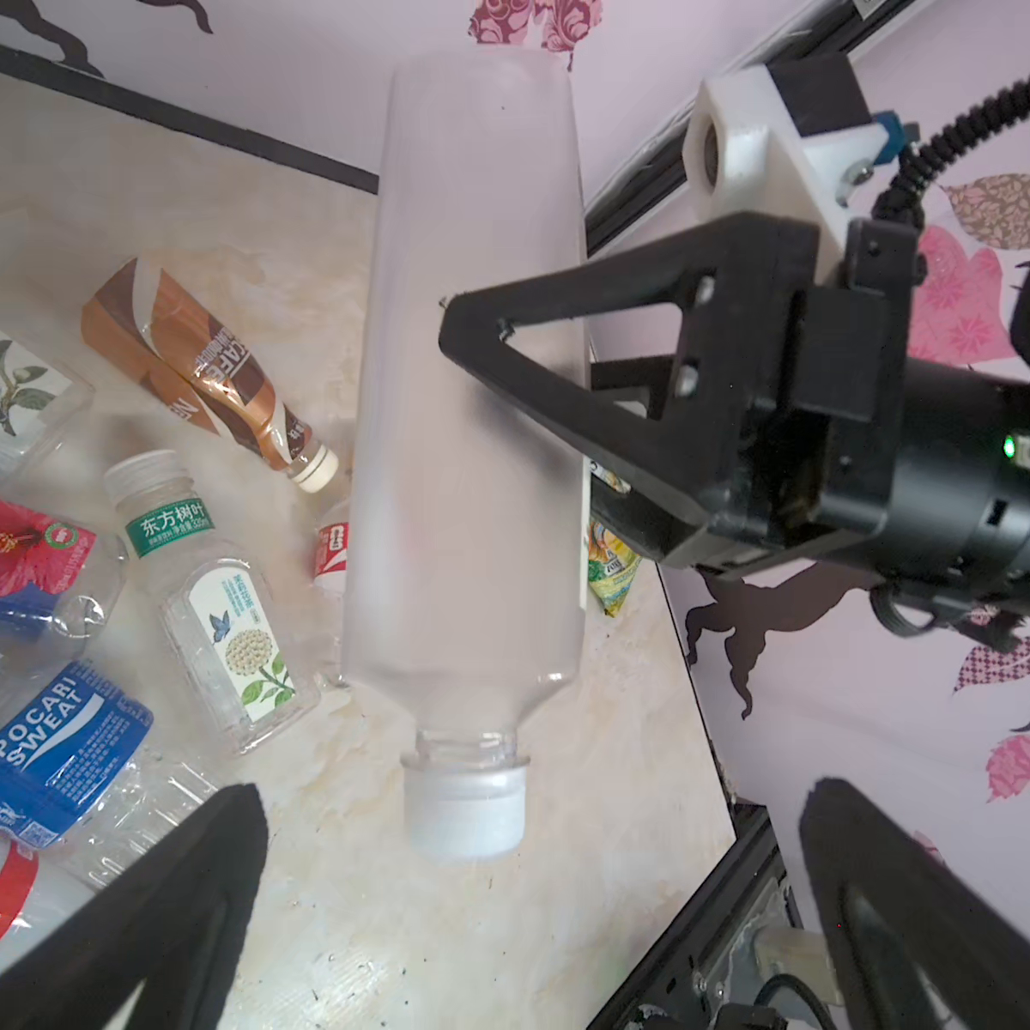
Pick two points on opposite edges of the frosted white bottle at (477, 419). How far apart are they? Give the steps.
Real span ≈ 21.7 cm
Endpoints: (449, 857), (502, 46)
Span in the image = √((502 − 449)² + (857 − 46)²) = 813 px
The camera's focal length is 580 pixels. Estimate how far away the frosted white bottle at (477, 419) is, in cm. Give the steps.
Distance from the camera = focal length × real span / span in the image = 580 × 21.7 / 813 = 15.5 cm
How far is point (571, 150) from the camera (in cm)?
18.0
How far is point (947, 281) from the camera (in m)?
0.545
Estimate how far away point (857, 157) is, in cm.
16.9
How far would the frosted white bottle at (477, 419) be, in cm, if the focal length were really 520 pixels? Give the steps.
Distance from the camera = focal length × real span / span in the image = 520 × 21.7 / 813 = 13.9 cm
